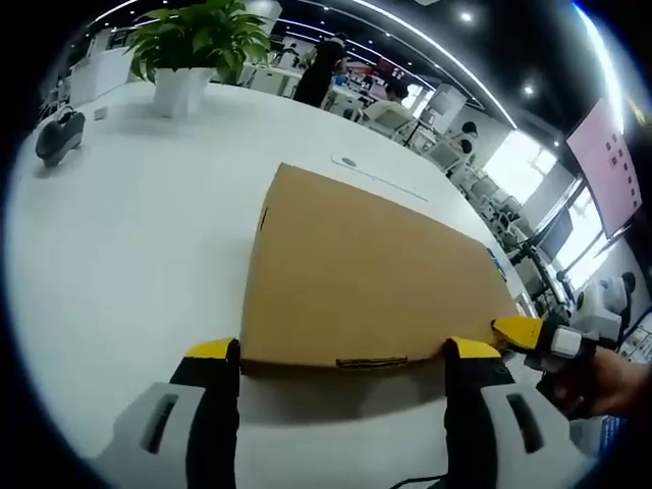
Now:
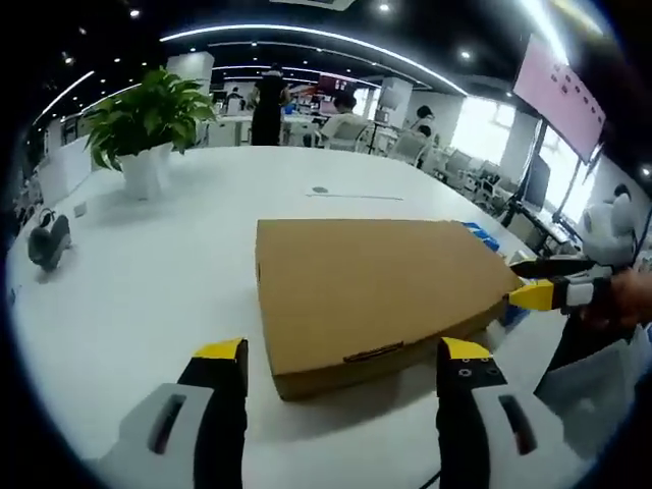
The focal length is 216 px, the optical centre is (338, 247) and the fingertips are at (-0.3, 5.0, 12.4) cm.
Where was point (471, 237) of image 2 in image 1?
[487, 260]
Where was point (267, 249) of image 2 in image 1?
[280, 195]
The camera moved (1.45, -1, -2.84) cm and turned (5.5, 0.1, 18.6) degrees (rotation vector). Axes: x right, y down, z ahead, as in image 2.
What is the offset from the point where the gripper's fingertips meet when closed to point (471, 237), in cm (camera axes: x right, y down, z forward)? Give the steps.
Same point in image 1: (487, 260)
Lens distortion: too large to triangulate
Depth by eye ≈ 26.6 cm
Right of the camera ≈ 18.9 cm
Down from the camera ≈ -1.4 cm
Offset = (right, down, depth) - fingertips = (18.9, -1.4, 26.6) - (-0.3, 5.0, 12.4) = (19.2, -6.4, 14.2) cm
Would closing now pinch that exact spot? no
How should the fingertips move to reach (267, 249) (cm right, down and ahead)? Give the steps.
Same point in image 1: (280, 195)
Lens distortion: too large to triangulate
Depth by eye ≈ 16.9 cm
Right of the camera ≈ -5.8 cm
Down from the camera ≈ 0.1 cm
Offset = (right, down, depth) - fingertips = (-5.8, 0.1, 16.9) - (-0.3, 5.0, 12.4) = (-5.5, -4.9, 4.5) cm
Would closing now pinch that exact spot? no
